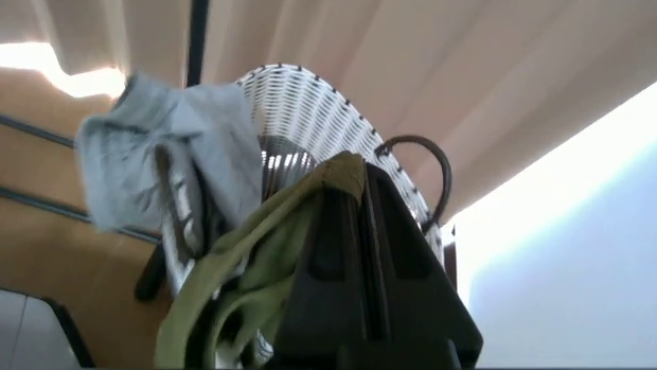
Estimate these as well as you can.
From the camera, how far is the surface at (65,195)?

Approx. 670 millimetres.

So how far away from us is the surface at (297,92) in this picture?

Approx. 552 millimetres.

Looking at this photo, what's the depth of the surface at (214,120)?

Approx. 374 millimetres.

